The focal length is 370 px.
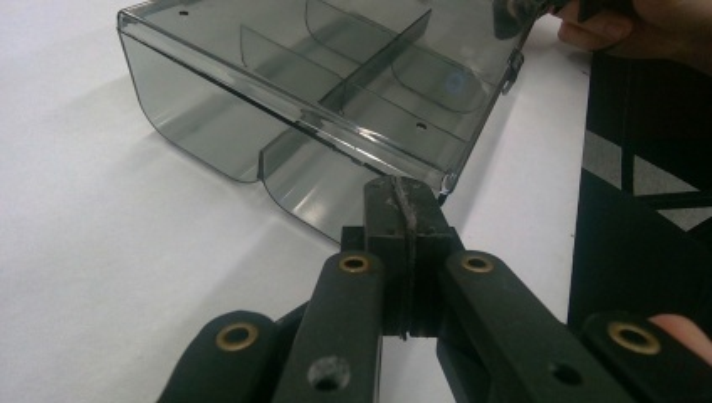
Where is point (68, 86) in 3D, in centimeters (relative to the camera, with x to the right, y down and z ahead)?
(-12.8, -5.1, 16.1)

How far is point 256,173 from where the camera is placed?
150mm

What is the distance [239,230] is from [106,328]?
50 millimetres

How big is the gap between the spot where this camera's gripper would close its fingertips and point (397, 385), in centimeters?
5.6

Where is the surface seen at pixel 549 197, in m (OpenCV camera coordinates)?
(0.103, -0.002, 0.193)

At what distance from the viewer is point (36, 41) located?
17.4 centimetres

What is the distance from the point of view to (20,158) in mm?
134

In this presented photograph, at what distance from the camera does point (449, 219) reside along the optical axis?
16.5 cm

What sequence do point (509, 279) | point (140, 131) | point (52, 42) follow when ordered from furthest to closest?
point (52, 42)
point (140, 131)
point (509, 279)

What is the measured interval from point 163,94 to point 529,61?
0.925 ft

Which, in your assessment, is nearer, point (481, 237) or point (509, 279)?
point (509, 279)

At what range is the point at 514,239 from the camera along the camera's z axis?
0.550 ft

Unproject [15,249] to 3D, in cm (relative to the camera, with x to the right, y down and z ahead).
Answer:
(-10.7, 1.5, 11.4)

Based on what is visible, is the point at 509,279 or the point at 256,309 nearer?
the point at 509,279

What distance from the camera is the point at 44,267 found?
4.42 inches

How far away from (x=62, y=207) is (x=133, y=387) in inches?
2.73

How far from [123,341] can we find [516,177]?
0.617ft

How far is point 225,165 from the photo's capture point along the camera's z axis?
5.81 inches

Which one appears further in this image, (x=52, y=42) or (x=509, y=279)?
(x=52, y=42)

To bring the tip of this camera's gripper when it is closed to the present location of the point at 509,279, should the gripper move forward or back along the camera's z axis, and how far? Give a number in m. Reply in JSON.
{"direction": "back", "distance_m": 0.043}

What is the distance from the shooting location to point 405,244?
78 mm

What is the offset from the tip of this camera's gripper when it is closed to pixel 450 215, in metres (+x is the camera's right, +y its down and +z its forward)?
(0.034, 0.004, 0.056)

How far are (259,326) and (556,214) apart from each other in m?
0.173

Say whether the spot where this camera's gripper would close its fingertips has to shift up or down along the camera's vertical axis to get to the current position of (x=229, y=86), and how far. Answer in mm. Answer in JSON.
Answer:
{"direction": "up", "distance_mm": 38}

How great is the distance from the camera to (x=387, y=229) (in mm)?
81

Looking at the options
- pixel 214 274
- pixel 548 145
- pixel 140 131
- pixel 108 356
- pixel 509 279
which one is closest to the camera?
pixel 509 279

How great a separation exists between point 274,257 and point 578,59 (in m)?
0.332
